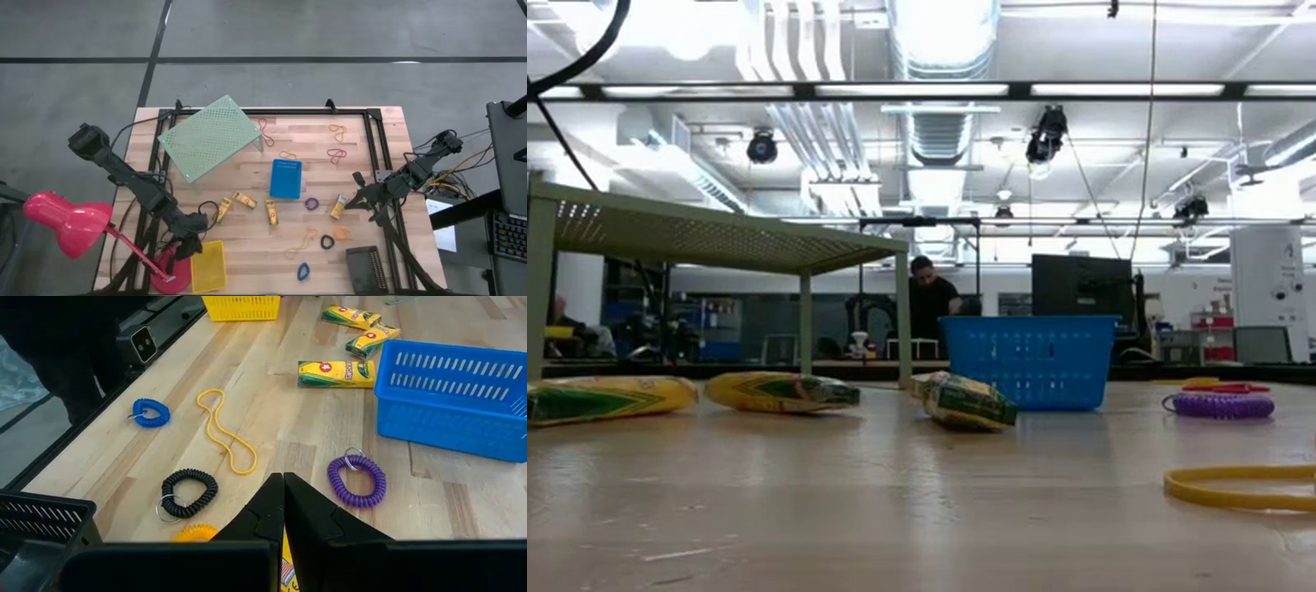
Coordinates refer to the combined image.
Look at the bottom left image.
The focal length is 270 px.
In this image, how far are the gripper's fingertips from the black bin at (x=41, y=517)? From the fingertips, the distance to the black bin at (x=41, y=517) comes to 21.1 cm.
